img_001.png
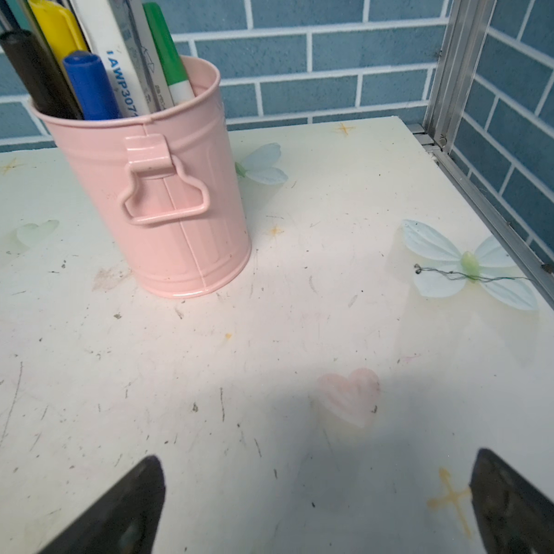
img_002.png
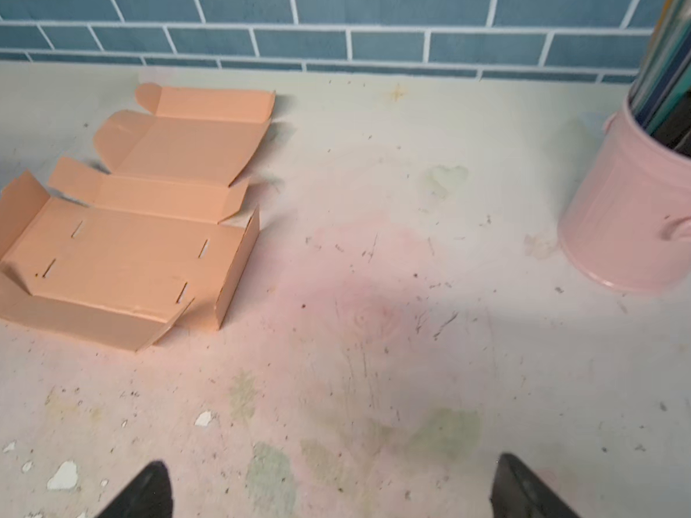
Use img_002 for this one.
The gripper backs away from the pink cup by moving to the left.
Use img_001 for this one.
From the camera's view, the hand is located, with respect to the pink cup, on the right.
